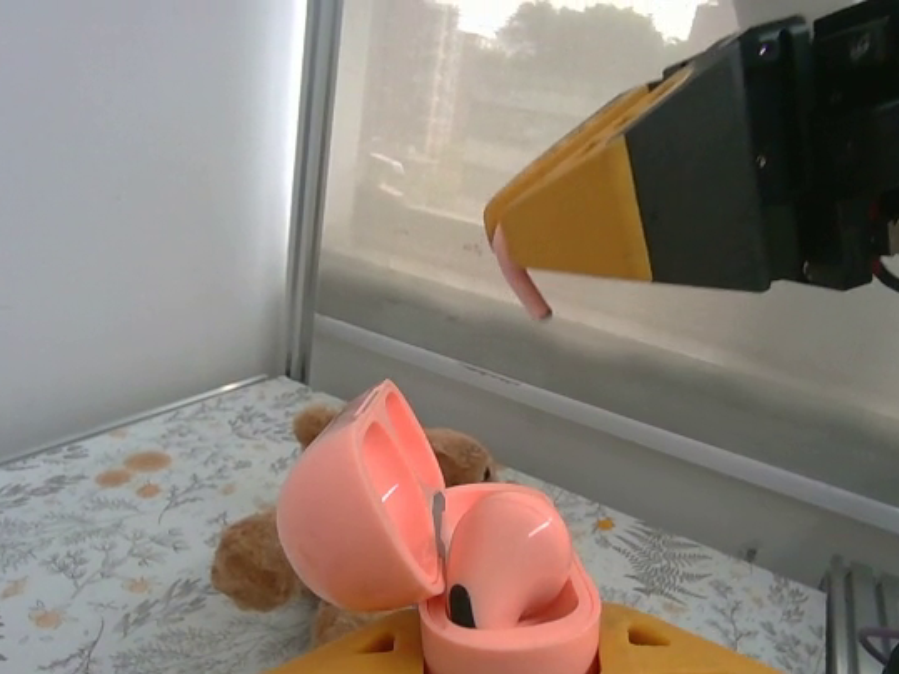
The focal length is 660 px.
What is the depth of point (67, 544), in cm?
50.9
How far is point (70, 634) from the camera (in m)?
0.430
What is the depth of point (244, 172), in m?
0.791
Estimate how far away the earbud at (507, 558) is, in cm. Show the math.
Actual size ≈ 1.5 cm
Edges: (447, 558), (572, 558)
Apparent size = 572 − 447 = 125 px
Depth = focal length × actual size ÷ apparent size = 660 × 1.5 ÷ 125 = 7.9 cm
